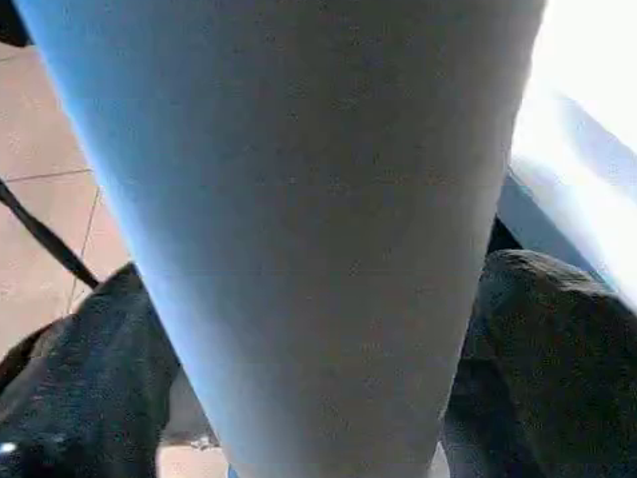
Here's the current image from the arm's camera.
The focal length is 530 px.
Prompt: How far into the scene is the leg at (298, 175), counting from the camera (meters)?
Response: 0.043

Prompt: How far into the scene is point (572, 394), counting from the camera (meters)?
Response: 0.073

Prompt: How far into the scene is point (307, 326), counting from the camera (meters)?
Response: 0.055

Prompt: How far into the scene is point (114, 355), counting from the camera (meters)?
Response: 0.070

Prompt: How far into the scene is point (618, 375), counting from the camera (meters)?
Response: 0.067

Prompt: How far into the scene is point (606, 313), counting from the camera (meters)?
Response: 0.074

